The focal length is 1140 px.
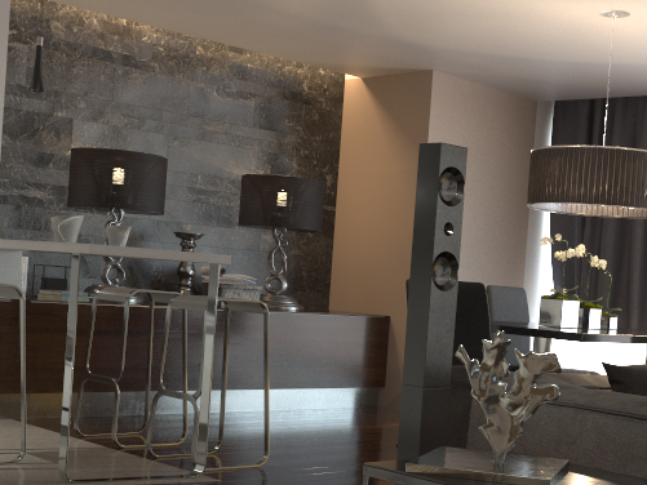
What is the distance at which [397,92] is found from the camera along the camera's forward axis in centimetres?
856

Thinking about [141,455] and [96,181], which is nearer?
[141,455]

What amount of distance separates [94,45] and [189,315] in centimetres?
187

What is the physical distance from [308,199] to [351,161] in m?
0.99

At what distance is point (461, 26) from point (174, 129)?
7.41ft

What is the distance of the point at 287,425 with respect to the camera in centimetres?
709

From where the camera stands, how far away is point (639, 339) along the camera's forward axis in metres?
5.55

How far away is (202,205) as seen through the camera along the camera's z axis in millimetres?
8202

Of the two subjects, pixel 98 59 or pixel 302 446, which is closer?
pixel 302 446

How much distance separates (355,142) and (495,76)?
122 cm

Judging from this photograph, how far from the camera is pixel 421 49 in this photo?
7.63m

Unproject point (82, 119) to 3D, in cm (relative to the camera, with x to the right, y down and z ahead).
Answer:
(-154, -79, 760)

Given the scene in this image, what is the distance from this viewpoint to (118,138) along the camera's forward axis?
7769 millimetres

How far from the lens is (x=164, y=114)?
799 cm

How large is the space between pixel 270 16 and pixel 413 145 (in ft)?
5.78

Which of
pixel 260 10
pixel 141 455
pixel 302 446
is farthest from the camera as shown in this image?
pixel 260 10

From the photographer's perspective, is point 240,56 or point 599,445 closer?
point 599,445

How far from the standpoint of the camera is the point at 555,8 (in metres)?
6.21

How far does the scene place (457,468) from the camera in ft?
7.07

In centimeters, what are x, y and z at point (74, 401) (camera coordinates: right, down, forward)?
(-146, 95, 685)

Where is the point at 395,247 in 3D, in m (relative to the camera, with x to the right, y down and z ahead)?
(0.54, 0.03, 8.45)

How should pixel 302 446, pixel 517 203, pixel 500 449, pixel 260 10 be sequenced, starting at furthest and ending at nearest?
pixel 517 203, pixel 260 10, pixel 302 446, pixel 500 449

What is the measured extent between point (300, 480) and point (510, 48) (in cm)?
345
